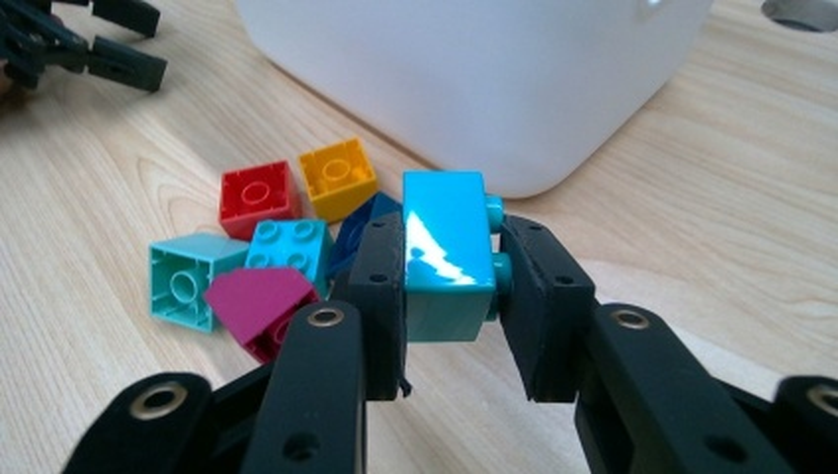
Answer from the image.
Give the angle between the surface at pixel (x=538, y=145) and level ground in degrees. Approx. 85°.
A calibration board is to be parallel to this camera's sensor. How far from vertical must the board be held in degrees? Approx. 54°.
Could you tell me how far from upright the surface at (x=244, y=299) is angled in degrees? Approx. 89°.
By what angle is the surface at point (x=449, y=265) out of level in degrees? Approx. 2°.
